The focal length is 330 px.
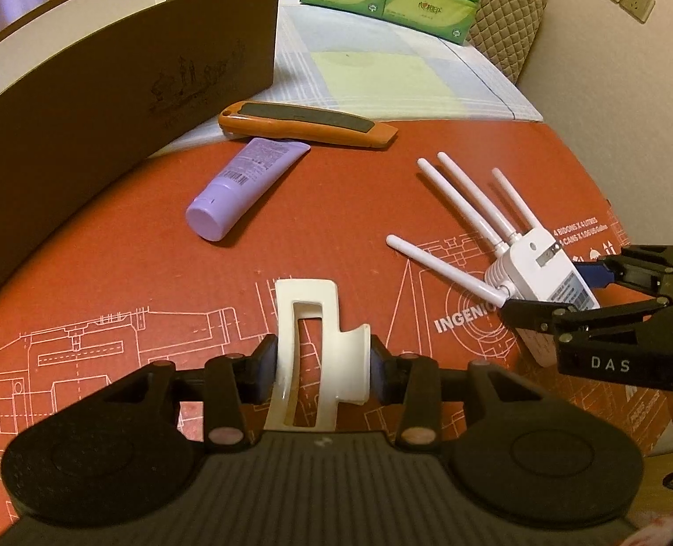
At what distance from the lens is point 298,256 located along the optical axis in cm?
20.2

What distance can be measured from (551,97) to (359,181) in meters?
0.847

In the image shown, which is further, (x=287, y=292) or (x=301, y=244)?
(x=301, y=244)

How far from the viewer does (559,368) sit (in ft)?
0.422

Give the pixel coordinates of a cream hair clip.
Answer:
(315, 353)

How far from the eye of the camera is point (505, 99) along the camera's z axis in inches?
13.36

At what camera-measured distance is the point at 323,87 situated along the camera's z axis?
0.283 meters

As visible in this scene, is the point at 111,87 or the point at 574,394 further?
the point at 574,394

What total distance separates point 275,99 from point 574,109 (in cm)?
83.1

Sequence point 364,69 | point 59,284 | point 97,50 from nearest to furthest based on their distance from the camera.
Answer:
point 97,50, point 59,284, point 364,69

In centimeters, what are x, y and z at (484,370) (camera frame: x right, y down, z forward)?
(4.4, 2.9, 8.8)

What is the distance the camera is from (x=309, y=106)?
0.797 feet

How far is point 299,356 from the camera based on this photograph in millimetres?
158

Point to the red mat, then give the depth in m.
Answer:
[110,256], 0.180 m

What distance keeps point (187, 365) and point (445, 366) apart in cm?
14.7

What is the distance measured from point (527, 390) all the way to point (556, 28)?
0.993 metres

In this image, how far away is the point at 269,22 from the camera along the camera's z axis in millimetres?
205

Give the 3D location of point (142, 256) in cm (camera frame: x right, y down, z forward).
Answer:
(-12.4, -1.0, 18.4)

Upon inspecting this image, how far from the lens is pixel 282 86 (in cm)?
27.6
